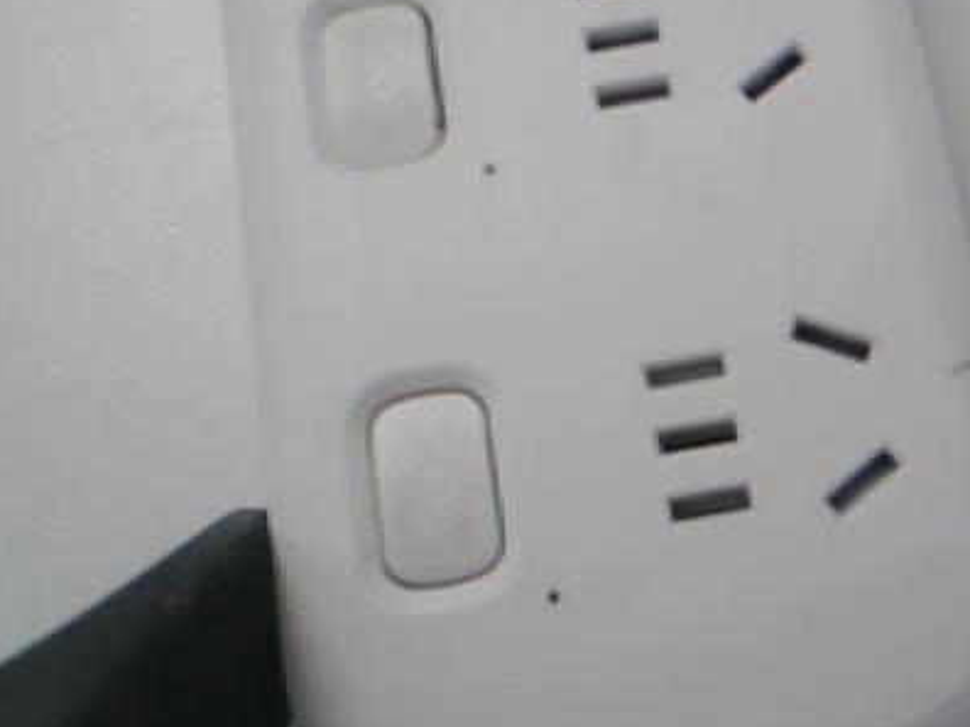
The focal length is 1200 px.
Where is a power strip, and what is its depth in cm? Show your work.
Location: (613, 233)
Edge pixels: (255, 335), (969, 243)
Apparent span = sqrt((969 - 255)^2 + (335 - 243)^2) = 720 px
True span: about 7.6 cm
Depth = focal length * true span / apparent span = 1200 * 7.6 / 720 = 12.7 cm
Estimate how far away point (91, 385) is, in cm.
14.9
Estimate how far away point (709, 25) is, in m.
0.13
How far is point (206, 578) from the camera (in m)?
0.11
